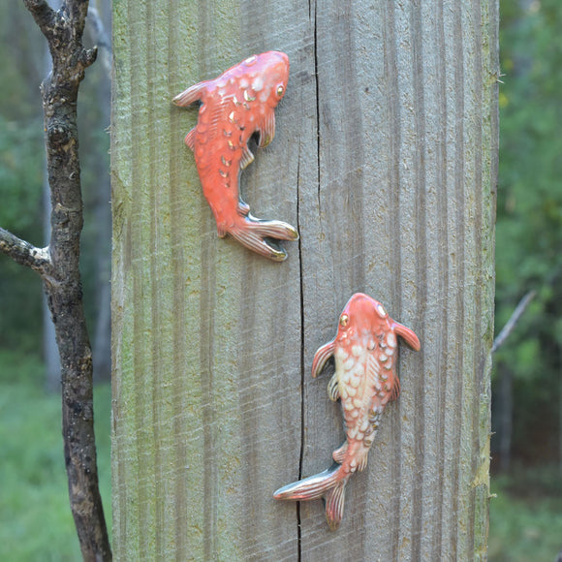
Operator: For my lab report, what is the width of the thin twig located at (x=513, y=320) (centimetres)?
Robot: From the image, the width of the thin twig located at (x=513, y=320) is estimated at 0.3 cm.
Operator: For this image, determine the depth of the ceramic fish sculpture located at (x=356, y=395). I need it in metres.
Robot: The ceramic fish sculpture located at (x=356, y=395) appears at a camera distance of 0.235 m.
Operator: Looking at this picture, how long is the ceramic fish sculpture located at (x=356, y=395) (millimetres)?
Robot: The longest measurement of the ceramic fish sculpture located at (x=356, y=395) is around 54 mm.
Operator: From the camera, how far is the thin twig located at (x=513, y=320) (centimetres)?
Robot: The camera is separated from the thin twig located at (x=513, y=320) by 32.6 cm.
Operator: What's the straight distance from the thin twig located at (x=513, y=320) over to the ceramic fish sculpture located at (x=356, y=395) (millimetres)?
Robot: From the thin twig located at (x=513, y=320) to the ceramic fish sculpture located at (x=356, y=395) it is 109 mm.
